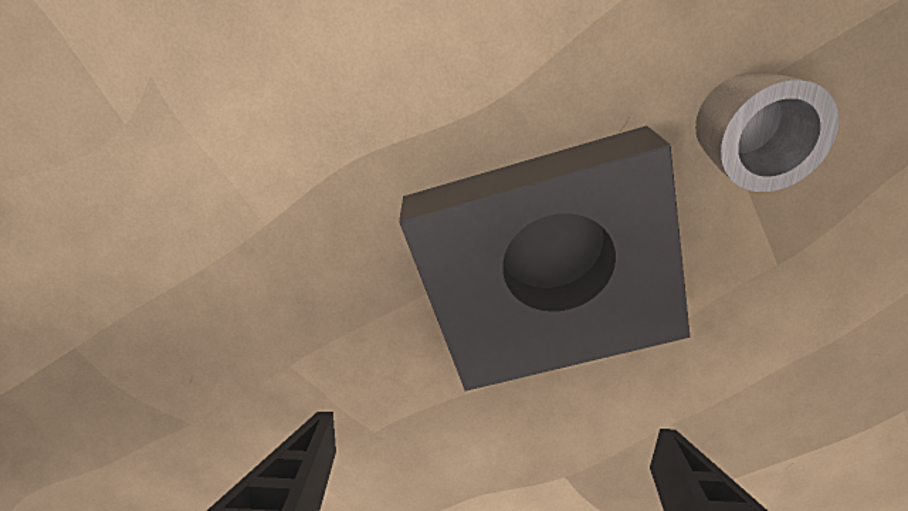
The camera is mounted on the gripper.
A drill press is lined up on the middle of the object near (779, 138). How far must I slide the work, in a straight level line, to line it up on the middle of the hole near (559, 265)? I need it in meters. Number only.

0.067

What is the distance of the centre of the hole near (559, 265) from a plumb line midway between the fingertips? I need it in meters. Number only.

0.032

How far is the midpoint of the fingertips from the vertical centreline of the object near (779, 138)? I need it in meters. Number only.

0.099

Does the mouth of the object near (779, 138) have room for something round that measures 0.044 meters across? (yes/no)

no

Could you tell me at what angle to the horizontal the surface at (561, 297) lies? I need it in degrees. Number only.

90

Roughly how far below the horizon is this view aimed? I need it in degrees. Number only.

61

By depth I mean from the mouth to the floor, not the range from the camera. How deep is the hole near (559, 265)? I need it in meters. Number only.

0.014

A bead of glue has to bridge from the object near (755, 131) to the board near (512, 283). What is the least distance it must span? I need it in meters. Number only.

0.012

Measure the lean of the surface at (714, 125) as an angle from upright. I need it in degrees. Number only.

4

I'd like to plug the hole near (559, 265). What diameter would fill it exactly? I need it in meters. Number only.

0.034

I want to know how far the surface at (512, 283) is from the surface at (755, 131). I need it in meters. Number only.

0.085

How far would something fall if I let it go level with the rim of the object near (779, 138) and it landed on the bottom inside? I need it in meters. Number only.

0.016

